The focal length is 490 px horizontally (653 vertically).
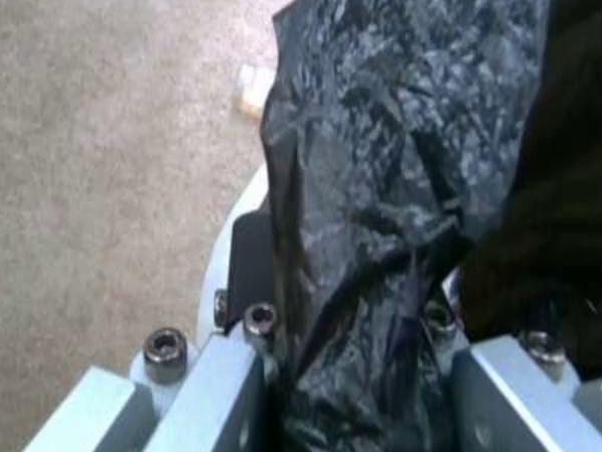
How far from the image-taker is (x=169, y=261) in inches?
21.33

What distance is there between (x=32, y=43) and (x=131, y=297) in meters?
0.326

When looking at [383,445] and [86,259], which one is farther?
[86,259]

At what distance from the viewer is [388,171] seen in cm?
8.8

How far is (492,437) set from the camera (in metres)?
0.086

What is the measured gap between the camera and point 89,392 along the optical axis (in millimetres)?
81

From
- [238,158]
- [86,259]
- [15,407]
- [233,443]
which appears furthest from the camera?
[238,158]

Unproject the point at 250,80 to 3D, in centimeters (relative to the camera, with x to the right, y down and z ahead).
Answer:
(-7.5, -16.0, 71.1)

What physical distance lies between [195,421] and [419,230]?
0.145 ft

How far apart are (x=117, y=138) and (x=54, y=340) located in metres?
0.213

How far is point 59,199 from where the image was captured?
1.772 feet

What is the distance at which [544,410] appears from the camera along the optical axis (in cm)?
8.0

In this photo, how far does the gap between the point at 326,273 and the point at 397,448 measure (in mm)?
25

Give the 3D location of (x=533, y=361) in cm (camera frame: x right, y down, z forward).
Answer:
(4.1, 1.8, 9.0)

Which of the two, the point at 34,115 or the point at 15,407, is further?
the point at 34,115

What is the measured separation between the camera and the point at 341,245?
0.087m

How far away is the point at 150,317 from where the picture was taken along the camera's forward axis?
50.6 cm
